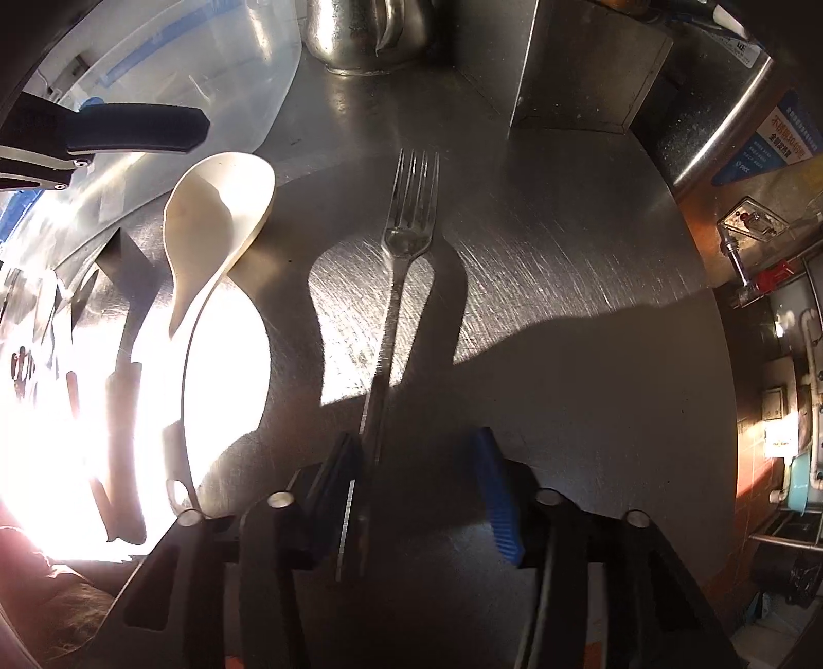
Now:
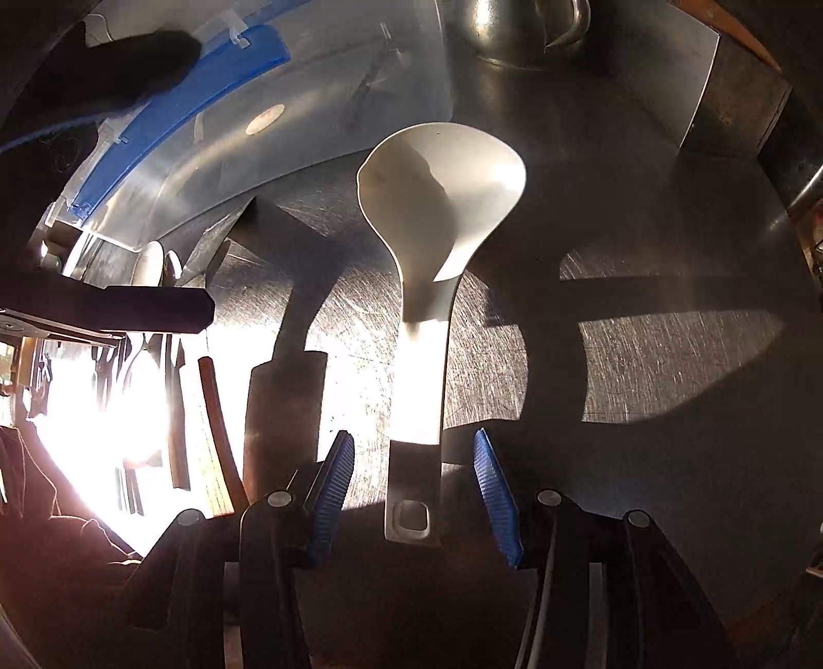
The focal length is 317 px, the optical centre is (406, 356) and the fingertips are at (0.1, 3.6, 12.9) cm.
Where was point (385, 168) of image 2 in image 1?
[186, 200]
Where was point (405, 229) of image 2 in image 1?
[193, 252]
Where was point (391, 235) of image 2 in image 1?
[181, 259]
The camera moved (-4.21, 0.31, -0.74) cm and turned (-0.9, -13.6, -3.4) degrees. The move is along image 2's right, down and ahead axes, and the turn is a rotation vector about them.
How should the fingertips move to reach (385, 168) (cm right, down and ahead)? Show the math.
Same point in image 1: (186, 200)
Lens distortion: too large to triangulate
Depth by eye ≈ 12.8 cm
Right of the camera ≈ -1.0 cm
Down from the camera ≈ -8.8 cm
From the fingertips = (right, down, depth) − fingertips = (-1.0, -8.8, 12.8) − (0.1, 3.6, 12.9) = (-1.1, -12.4, -0.1) cm
Between the fingers? no
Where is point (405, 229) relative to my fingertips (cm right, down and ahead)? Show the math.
Same point in image 1: (193, 252)
Lens distortion: too large to triangulate
Depth by eye ≈ 13.2 cm
Right of the camera ≈ 0.0 cm
Down from the camera ≈ -5.6 cm
From the fingertips = (right, down, depth) − fingertips = (0.0, -5.6, 13.2) − (0.1, 3.6, 12.9) = (-0.1, -9.2, 0.3) cm
Between the fingers? no
